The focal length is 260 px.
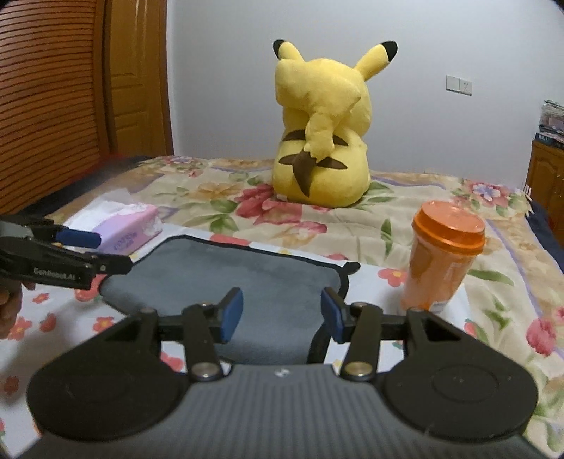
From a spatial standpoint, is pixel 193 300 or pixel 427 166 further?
pixel 427 166

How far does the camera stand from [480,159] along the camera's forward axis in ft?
4.03

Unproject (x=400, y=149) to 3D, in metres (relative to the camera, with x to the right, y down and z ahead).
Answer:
(0.698, -0.494, 1.399)

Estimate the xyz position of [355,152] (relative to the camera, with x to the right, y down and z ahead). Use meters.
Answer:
(0.169, -0.189, 0.587)

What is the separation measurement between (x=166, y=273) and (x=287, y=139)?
41.9cm

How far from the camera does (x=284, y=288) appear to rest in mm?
319

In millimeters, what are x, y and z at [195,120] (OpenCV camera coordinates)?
(-663, -826, 1737)

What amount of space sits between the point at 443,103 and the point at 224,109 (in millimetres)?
1413

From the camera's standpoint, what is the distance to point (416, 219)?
0.24 metres

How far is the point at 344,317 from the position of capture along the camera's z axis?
0.09 meters

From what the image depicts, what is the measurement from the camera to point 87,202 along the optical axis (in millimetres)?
585

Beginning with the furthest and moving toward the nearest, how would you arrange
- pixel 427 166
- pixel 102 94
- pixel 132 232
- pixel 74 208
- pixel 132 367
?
1. pixel 427 166
2. pixel 102 94
3. pixel 74 208
4. pixel 132 232
5. pixel 132 367

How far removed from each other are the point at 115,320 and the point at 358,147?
608mm

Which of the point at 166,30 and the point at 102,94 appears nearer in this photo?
the point at 102,94

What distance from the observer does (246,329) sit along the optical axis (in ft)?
0.82

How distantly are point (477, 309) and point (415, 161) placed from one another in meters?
1.34

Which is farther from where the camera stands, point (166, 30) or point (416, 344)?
point (166, 30)

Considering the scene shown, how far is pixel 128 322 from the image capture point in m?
0.08

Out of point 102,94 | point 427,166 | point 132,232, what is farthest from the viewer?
point 427,166

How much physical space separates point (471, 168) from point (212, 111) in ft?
5.83

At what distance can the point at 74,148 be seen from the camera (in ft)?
2.19

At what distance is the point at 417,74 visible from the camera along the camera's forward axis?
115.2 centimetres

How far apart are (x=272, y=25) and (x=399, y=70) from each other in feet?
2.70
